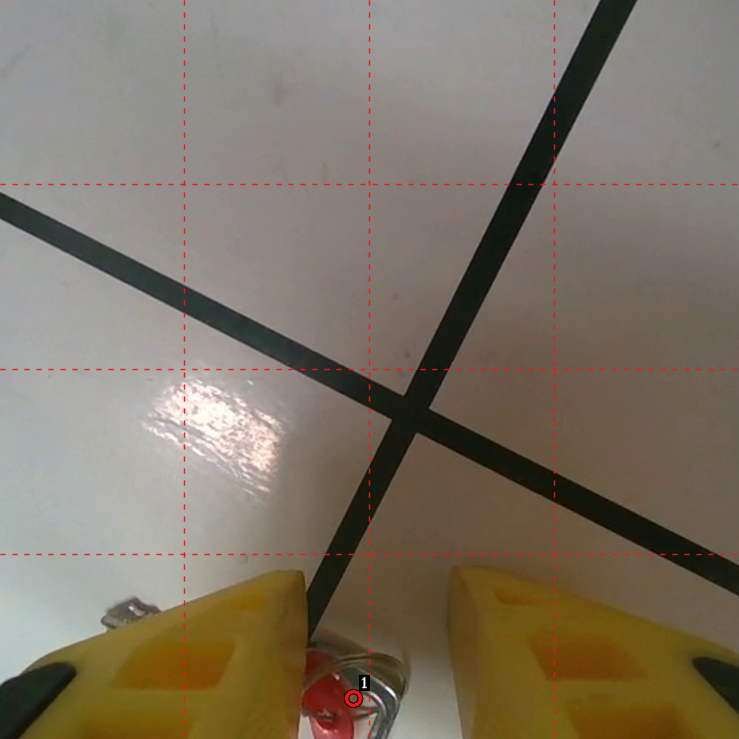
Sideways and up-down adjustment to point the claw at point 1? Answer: left by 4 mm, then down by 20 mm
